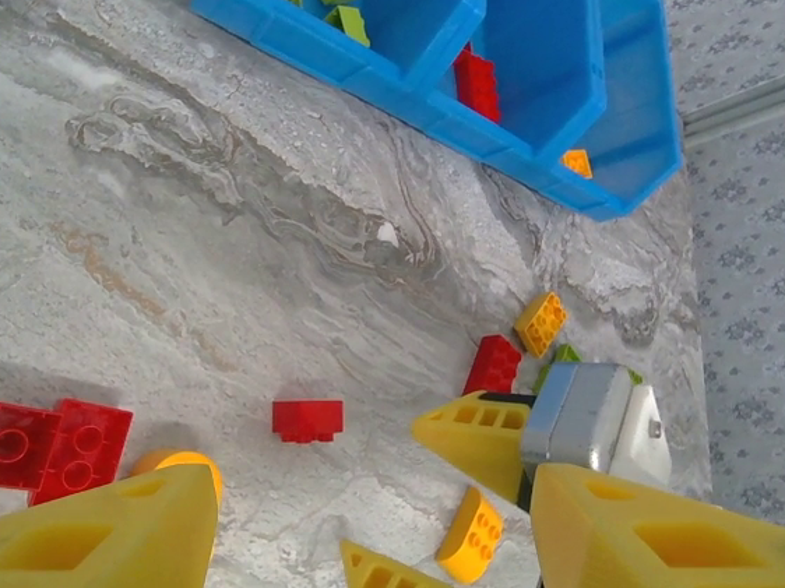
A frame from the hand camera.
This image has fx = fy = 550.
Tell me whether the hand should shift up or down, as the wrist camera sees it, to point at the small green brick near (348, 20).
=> Up.
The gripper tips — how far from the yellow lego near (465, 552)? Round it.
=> 0.35 m.
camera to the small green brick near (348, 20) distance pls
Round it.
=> 0.39 m.
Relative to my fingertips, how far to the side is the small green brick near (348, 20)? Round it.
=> Left by 0.02 m.
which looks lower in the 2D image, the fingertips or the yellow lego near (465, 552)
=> The yellow lego near (465, 552).
